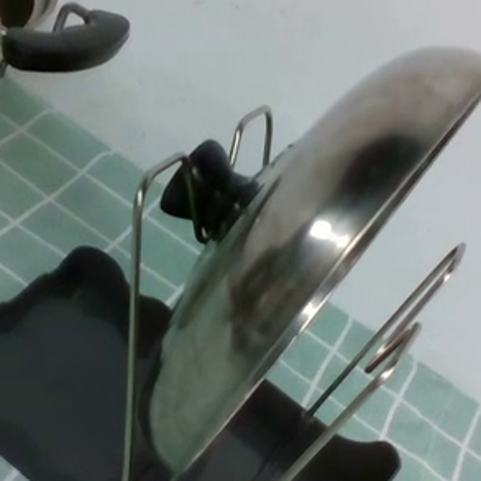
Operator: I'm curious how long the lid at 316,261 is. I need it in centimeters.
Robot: around 17.2 centimeters
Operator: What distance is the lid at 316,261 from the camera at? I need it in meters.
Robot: It's about 0.310 meters away.
